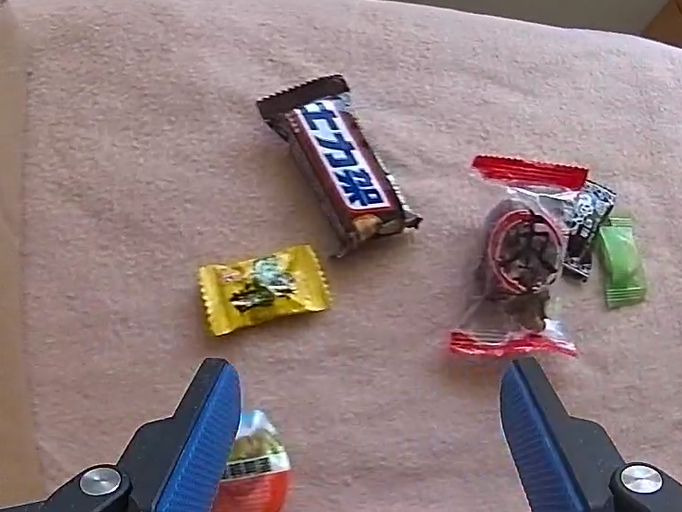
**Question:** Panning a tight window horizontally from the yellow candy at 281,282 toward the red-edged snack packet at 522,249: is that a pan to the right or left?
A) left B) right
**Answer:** B) right

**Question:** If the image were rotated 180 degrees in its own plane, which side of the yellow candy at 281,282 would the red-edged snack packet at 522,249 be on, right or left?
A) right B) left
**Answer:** B) left

